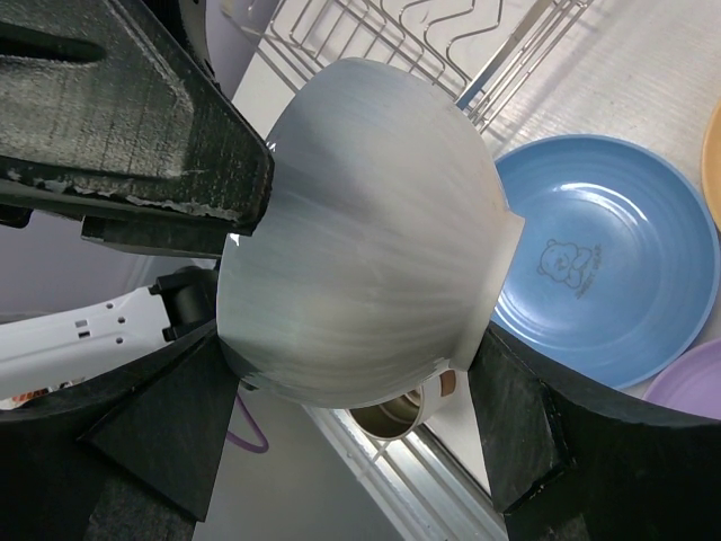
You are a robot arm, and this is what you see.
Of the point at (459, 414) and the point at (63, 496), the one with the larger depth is the point at (459, 414).
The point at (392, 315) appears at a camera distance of 10 centimetres.
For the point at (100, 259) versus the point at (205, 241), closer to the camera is the point at (205, 241).
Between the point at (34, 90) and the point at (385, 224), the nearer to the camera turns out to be the point at (34, 90).
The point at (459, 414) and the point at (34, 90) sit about 40 centimetres from each other.
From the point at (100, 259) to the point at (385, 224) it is 71 centimetres.
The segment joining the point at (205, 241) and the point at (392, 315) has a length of 6 centimetres.
